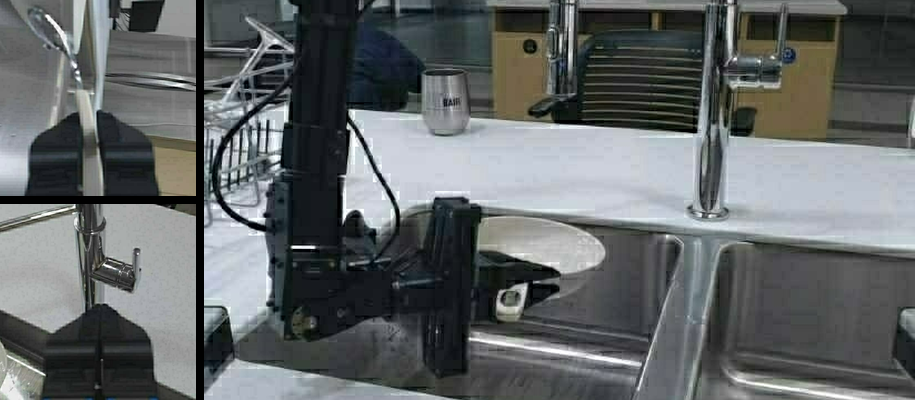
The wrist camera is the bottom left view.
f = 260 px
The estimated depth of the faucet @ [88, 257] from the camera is 0.332 m.
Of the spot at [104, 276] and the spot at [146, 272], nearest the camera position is the spot at [104, 276].
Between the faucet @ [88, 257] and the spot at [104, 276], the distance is 0.037 m.
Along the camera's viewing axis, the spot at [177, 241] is 0.647 m out.
